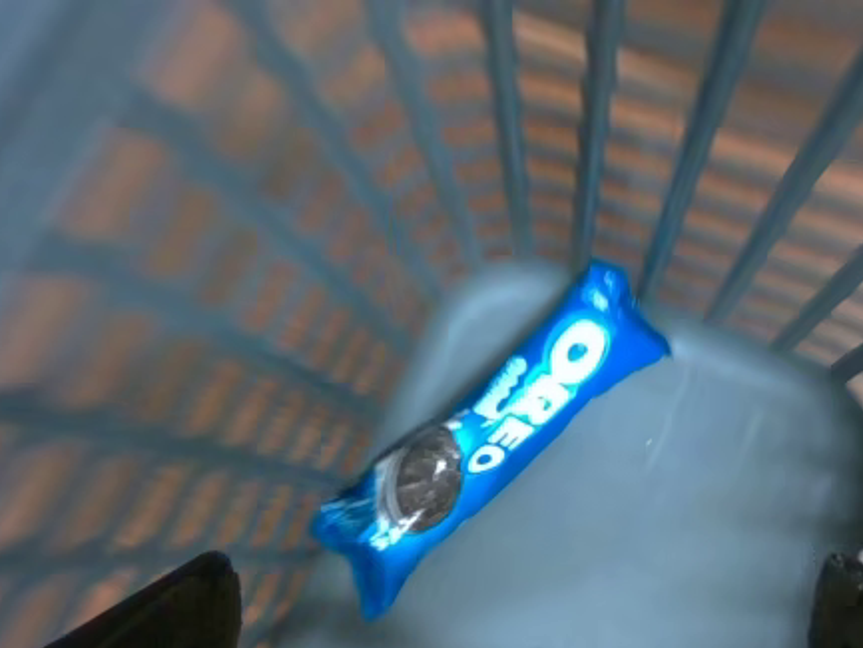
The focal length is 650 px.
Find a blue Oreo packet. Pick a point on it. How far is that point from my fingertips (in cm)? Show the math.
Where the fingertips would meet: pixel (509, 590), depth ≈ 9.5 cm
Blue Oreo packet: pixel (429, 481), depth ≈ 29.0 cm
Ahead = object depth - fingertip depth = 29.0 - 9.5 = 19.5 cm
Right of the fingertips ≈ -3.8 cm
Down from the fingertips ≈ 2.0 cm
Straight-line distance = √(ahead² + right² + down²) = √(19.5² + (-3.8)² + 2.0²) = 20.0 cm
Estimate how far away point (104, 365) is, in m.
0.168
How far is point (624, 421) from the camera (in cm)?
32.2
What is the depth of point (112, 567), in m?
0.195
